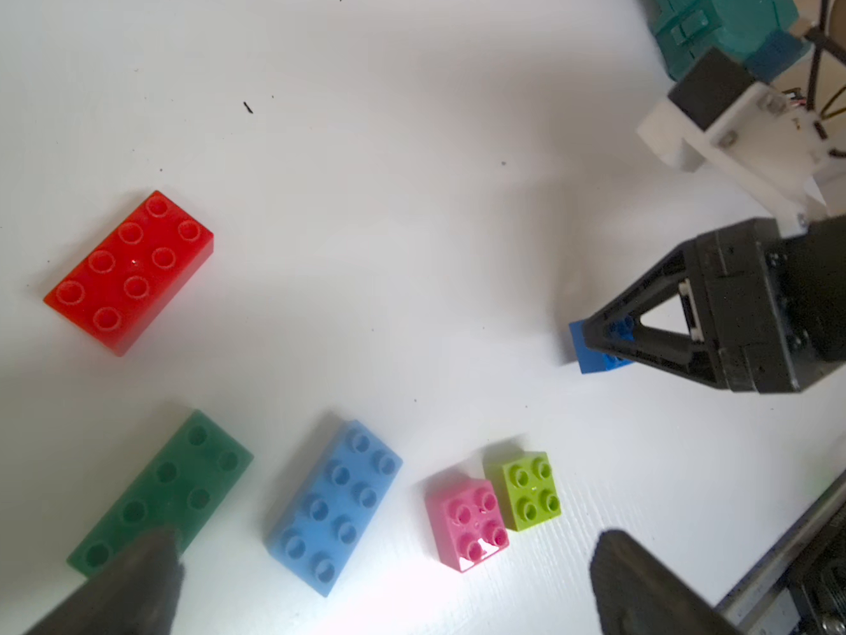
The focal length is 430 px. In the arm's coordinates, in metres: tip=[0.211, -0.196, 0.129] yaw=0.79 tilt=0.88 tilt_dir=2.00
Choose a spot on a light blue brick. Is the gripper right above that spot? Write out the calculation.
Light blue brick: pixel (336, 505)
Where the gripper would land: (291, 513)
Offset right in the picture ≈ 0.019 m
Offset up in the picture ≈ 0.002 m
Picture right, in the arm's axes = (cos(yaw), sin(yaw)) = (cos(0.79), sin(0.79)) = (0.704, 0.710)
Picture up, in the arm's axes = (-sin(yaw), cos(yaw)) = (-0.710, 0.704)
Move = offset right * picture right + offset up * picture up = 0.019 * (0.704, 0.710) + 0.002 * (-0.710, 0.704) = (0.012, 0.015) m
Goal = tip + move = (0.211, -0.196) + (0.012, 0.015) = (0.223, -0.181) m
Length of the move = sqrt(0.012^2 + 0.015^2) = 0.019 m
Lined up (within 0.02 m)? 0.019 < 0.02, so yes
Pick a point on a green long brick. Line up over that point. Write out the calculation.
Green long brick: pixel (163, 491)
Where the gripper would land: (291, 513)
Offset right in the picture ≈ -0.051 m
Offset up in the picture ≈ 0.009 m
Picture right, in the arm's axes = (cos(yaw), sin(yaw)) = (cos(0.79), sin(0.79)) = (0.704, 0.710)
Picture up, in the arm's axes = (-sin(yaw), cos(yaw)) = (-0.710, 0.704)
Move = offset right * picture right + offset up * picture up = -0.051 * (0.704, 0.710) + 0.009 * (-0.710, 0.704) = (-0.042, -0.030) m
Goal = tip + move = (0.211, -0.196) + (-0.042, -0.030) = (0.169, -0.226) m
Length of the move = sqrt((-0.042)^2 + (-0.030)^2) = 0.052 m
Lined up to begin with (within 0.02 m)? 0.052 >= 0.02, so no
